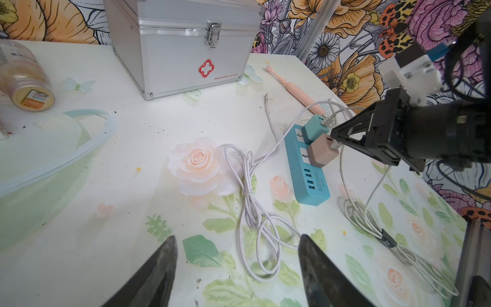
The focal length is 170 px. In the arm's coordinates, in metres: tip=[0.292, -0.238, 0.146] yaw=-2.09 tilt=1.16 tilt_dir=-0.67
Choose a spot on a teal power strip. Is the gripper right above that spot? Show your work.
Teal power strip: at (305, 173)
Where the gripper would land: (201, 271)
Gap right in the image ≈ 0.162 m
Gap up in the image ≈ 0.139 m
Image right, in the arm's axes = (cos(yaw), sin(yaw)) = (cos(-2.09), sin(-2.09)) = (-0.496, -0.868)
Image up, in the arm's axes = (-sin(yaw), cos(yaw)) = (0.868, -0.496)
Move = gap right × image right + gap up × image up = 0.162 × (-0.496, -0.868) + 0.139 × (0.868, -0.496) = (0.040, -0.210) m
Goal = tip + move = (0.292, -0.238) + (0.040, -0.210) = (0.332, -0.448) m
Length of the move = √(0.040² + (-0.210)²) = 0.214 m
Lined up (within 0.02 m)? 0.214 ≥ 0.02, so no
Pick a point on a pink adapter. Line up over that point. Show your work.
Pink adapter: at (322, 154)
Where the gripper would land: (201, 271)
Gap right in the image ≈ 0.184 m
Gap up in the image ≈ 0.162 m
Image right, in the arm's axes = (cos(yaw), sin(yaw)) = (cos(-2.09), sin(-2.09)) = (-0.496, -0.868)
Image up, in the arm's axes = (-sin(yaw), cos(yaw)) = (0.868, -0.496)
Move = gap right × image right + gap up × image up = 0.184 × (-0.496, -0.868) + 0.162 × (0.868, -0.496) = (0.049, -0.240) m
Goal = tip + move = (0.292, -0.238) + (0.049, -0.240) = (0.341, -0.478) m
Length of the move = √(0.049² + (-0.240)²) = 0.245 m
Lined up to begin with (within 0.02 m)? 0.245 ≥ 0.02, so no
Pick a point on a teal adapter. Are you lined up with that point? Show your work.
Teal adapter: at (314, 130)
Where the gripper would land: (201, 271)
Gap right in the image ≈ 0.179 m
Gap up in the image ≈ 0.212 m
Image right, in the arm's axes = (cos(yaw), sin(yaw)) = (cos(-2.09), sin(-2.09)) = (-0.496, -0.868)
Image up, in the arm's axes = (-sin(yaw), cos(yaw)) = (0.868, -0.496)
Move = gap right × image right + gap up × image up = 0.179 × (-0.496, -0.868) + 0.212 × (0.868, -0.496) = (0.095, -0.261) m
Goal = tip + move = (0.292, -0.238) + (0.095, -0.261) = (0.387, -0.499) m
Length of the move = √(0.095² + (-0.261)²) = 0.278 m
Lined up (within 0.02 m)? 0.278 ≥ 0.02, so no
